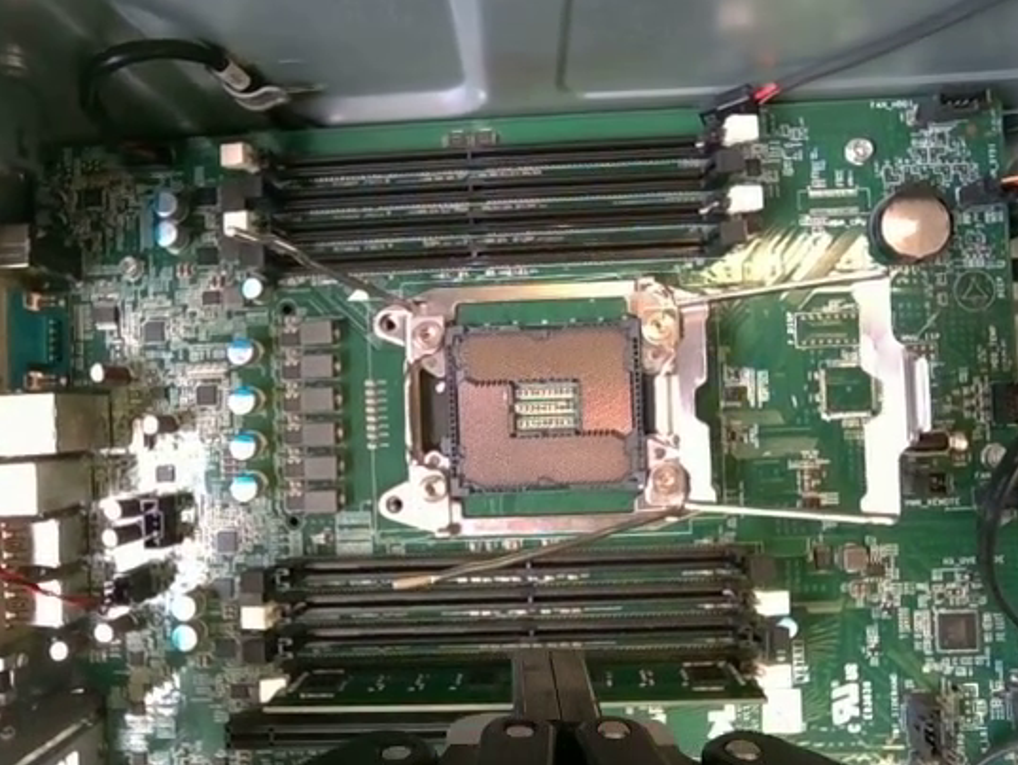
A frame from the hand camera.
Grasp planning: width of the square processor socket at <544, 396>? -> 5.9 centimetres
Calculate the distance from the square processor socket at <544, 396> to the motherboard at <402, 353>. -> 4.6 centimetres
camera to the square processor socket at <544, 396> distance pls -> 22.9 centimetres
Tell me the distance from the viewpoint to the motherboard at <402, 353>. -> 23.3 centimetres
